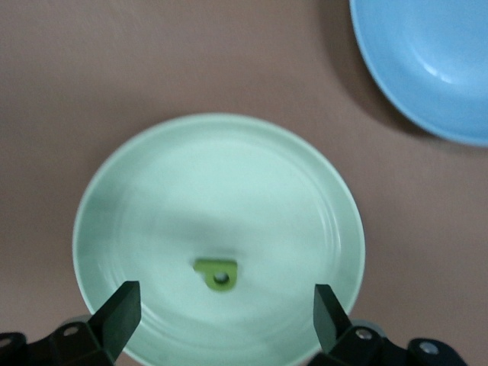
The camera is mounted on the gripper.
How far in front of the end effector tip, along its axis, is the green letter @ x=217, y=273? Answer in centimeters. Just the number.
5.7
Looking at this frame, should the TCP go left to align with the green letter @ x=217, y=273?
Yes.
